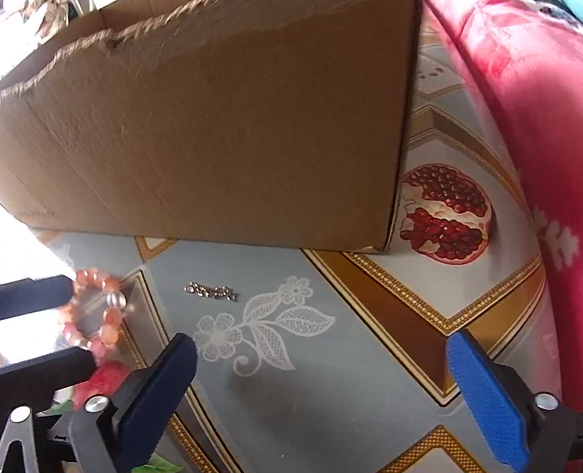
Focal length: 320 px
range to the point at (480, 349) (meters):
0.08
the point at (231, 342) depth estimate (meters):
0.12
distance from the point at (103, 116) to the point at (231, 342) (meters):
0.10
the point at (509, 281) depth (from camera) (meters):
0.11
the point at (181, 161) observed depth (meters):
0.10
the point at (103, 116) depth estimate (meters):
0.09
